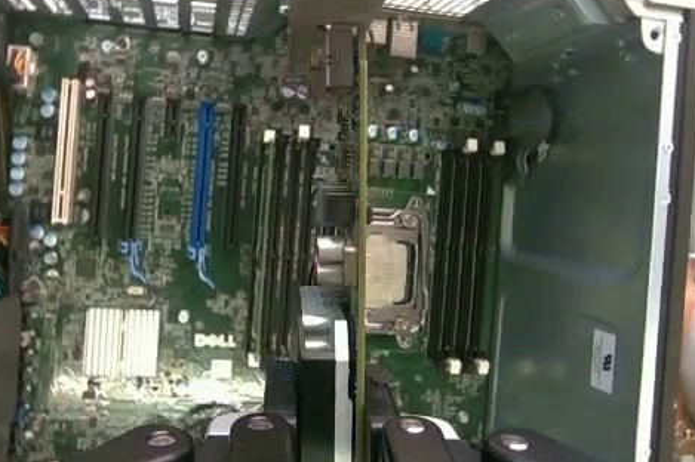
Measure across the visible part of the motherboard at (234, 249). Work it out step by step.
Real size ≈ 30.3 cm
Opposite edges: (23, 247), (491, 252)
Size in the image = sqrt((491 - 23)^2 + (252 - 247)^2) = 468 px
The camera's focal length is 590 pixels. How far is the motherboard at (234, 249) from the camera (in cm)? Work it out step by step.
Distance = focal length * real size / size in the image = 590 * 30.3 / 468 = 38.2 cm
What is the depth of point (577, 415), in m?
0.312
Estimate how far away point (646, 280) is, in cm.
26.1
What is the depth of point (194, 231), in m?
0.364
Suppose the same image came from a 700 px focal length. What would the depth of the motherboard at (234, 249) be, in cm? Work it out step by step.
Distance = focal length * real size / size in the image = 700 * 30.3 / 468 = 45.3 cm
